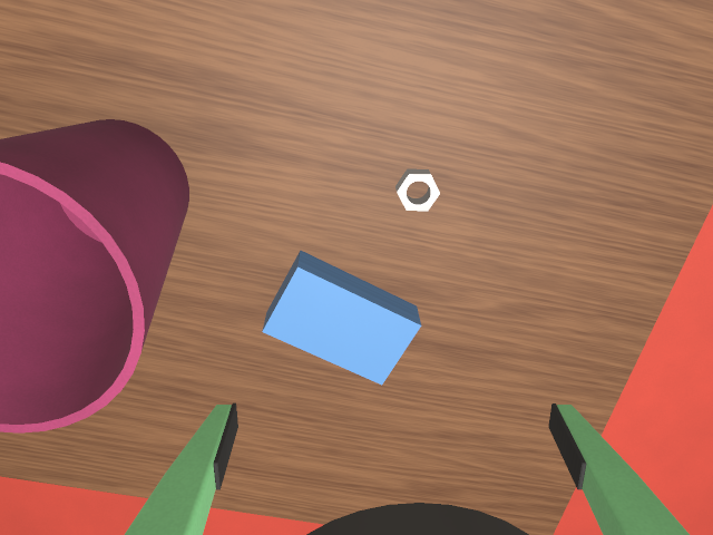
A string stretched from point (226, 18) to the cup @ (72, 271) would measure 0.12 metres.
The segment joining the nut @ (422, 201) and the block @ (341, 319) has a length of 0.06 metres.
The range from the camera to point (596, 10) is 0.24 metres.
The distance between the lens and the nut @ (422, 201) is 0.26 metres.
The cup @ (72, 271) appears at a camera distance of 0.25 metres.
The block @ (341, 319) lies at roughly 0.27 metres from the camera.
The extra depth of point (554, 457) over point (226, 18) is 0.09 metres.
